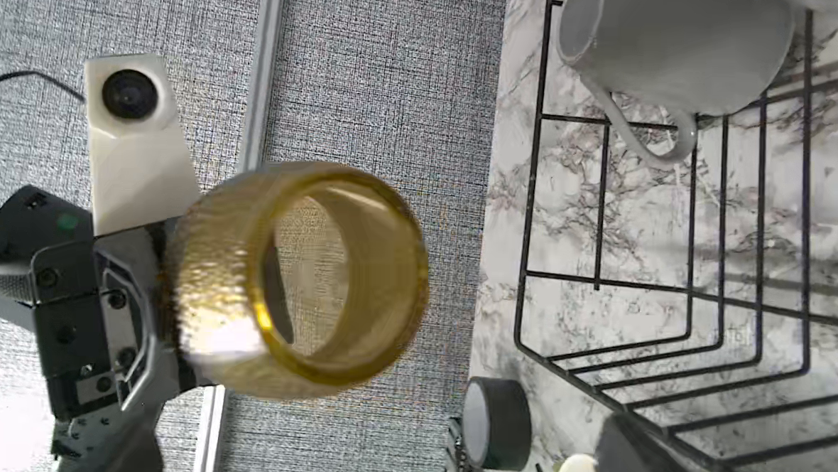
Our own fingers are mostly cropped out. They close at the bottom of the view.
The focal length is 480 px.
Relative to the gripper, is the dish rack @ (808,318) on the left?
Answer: no
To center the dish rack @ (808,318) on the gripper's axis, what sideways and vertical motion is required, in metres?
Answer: right: 0.234 metres and down: 0.093 metres
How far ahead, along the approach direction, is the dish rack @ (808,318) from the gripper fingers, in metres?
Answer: roughly 0.140 metres
